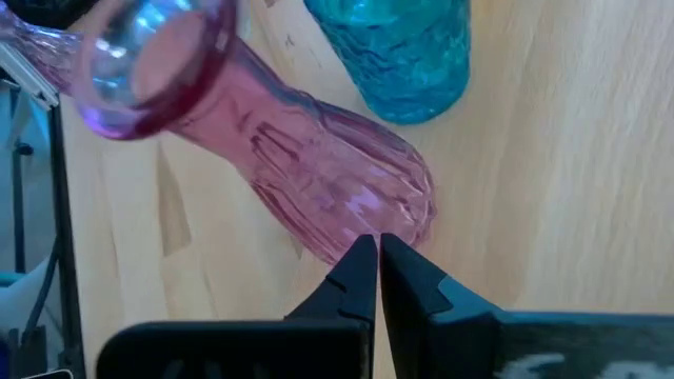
Looking at this photo, what's the depth of pixel 463,106?
185 millimetres
how far between pixel 348,310 and pixel 257,45
303 millimetres
Give me the direct distance from pixel 475,263 to pixel 463,106.
83 millimetres
Report the depth value at pixel 475,263.
165 millimetres
